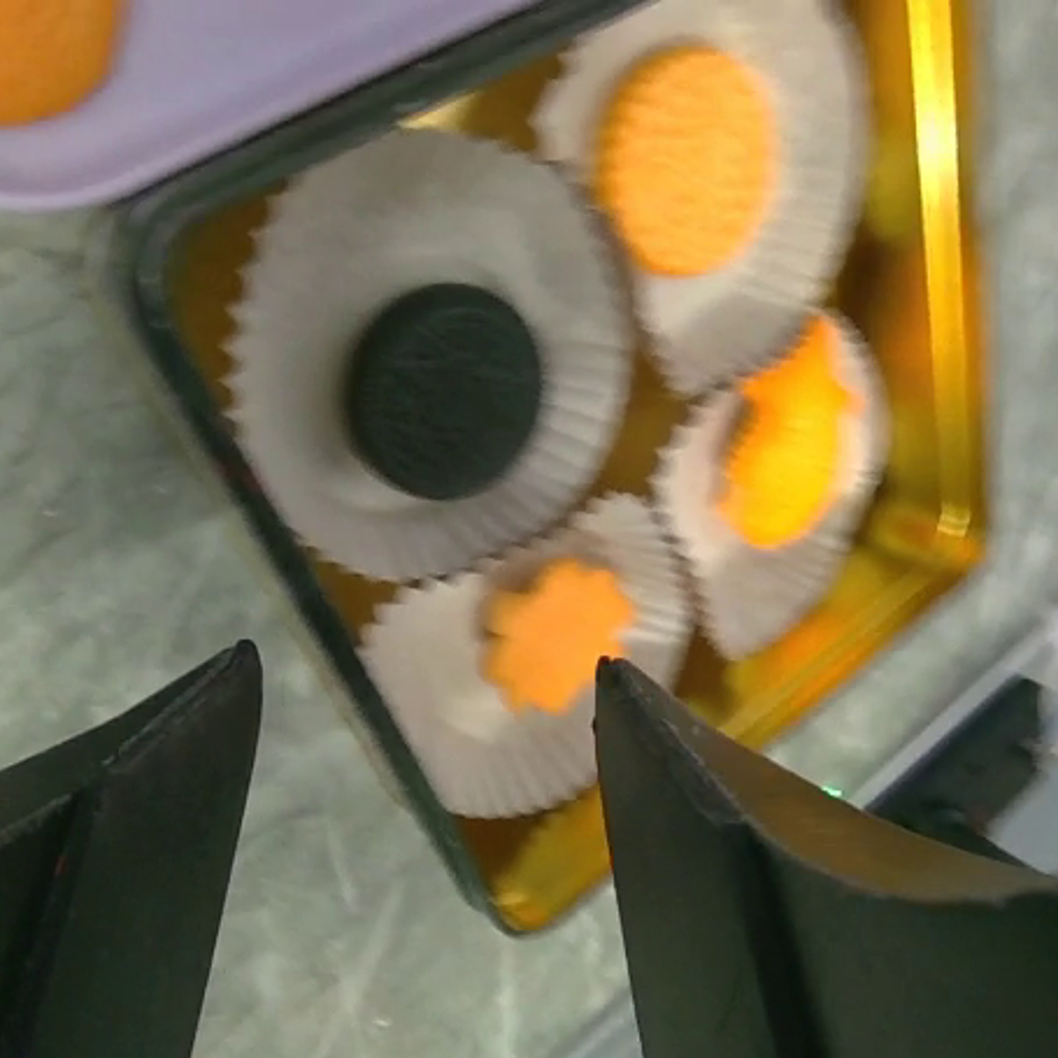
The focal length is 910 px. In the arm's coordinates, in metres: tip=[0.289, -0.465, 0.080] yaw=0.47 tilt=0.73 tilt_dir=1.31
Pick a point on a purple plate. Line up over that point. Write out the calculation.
Purple plate: at (210, 70)
Spot straight below the gripper: (326, 587)
Offset right in the image ≈ -0.011 m
Offset up in the image ≈ 0.094 m
Image right, in the arm's axes = (cos(yaw), sin(yaw)) = (cos(0.47), sin(0.47)) = (0.892, 0.453)
Image up, in the arm's axes = (-sin(yaw), cos(yaw)) = (-0.453, 0.892)
Move = offset right × image right + offset up × image up = -0.011 × (0.892, 0.453) + 0.094 × (-0.453, 0.892) = (-0.052, 0.079) m
New position = tip + move = (0.289, -0.465) + (-0.052, 0.079) = (0.237, -0.386) m
Distance to move = √((-0.052)² + 0.079²) = 0.095 m
Lined up to begin with (within 0.02 m)? 0.095 ≥ 0.02, so no
